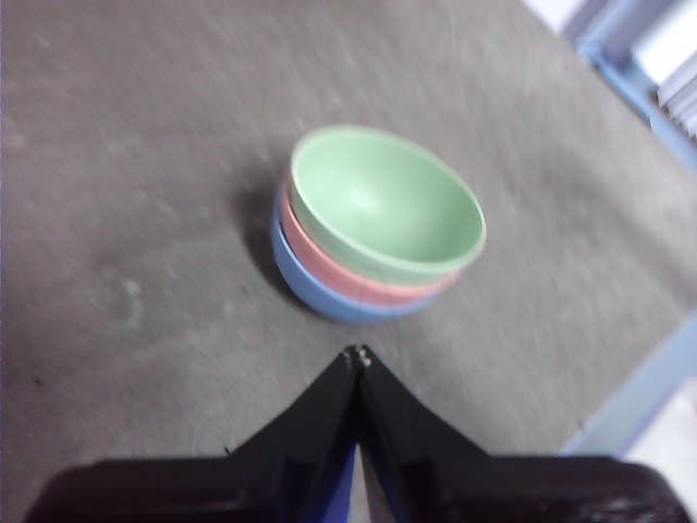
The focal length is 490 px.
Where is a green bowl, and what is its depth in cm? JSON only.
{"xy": [376, 201], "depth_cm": 45.0}
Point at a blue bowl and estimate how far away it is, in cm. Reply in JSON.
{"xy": [318, 296], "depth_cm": 34.4}
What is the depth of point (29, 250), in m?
0.356
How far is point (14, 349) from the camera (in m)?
0.318
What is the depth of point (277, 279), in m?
0.417
